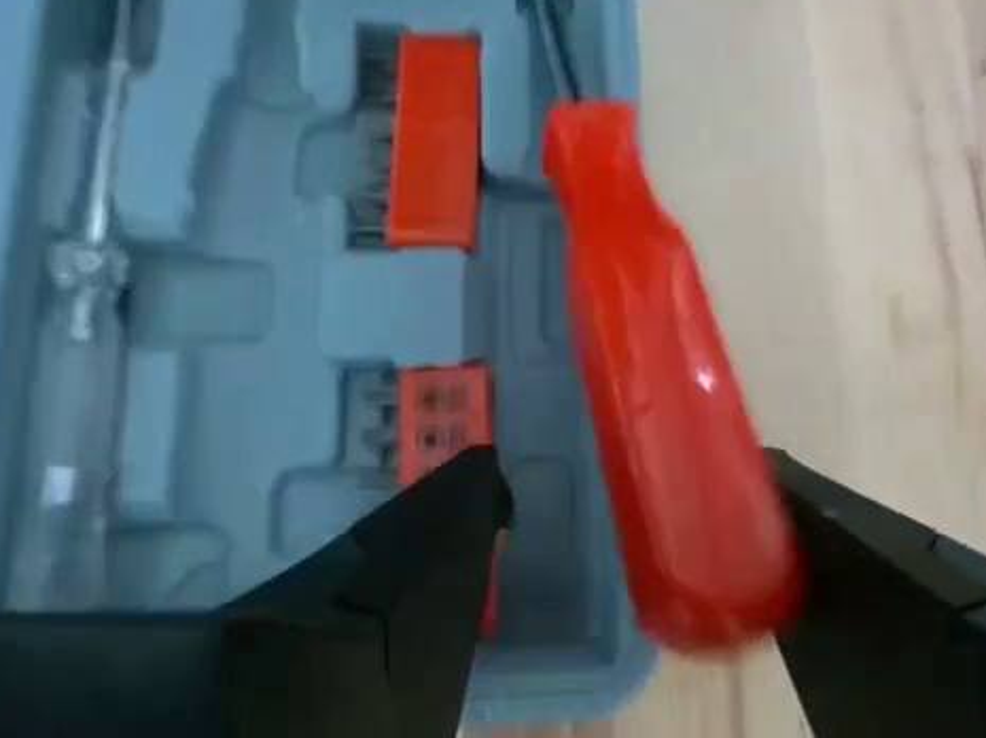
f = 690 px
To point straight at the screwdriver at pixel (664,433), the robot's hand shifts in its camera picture up.
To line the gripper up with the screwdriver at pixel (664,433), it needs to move 2 mm right.
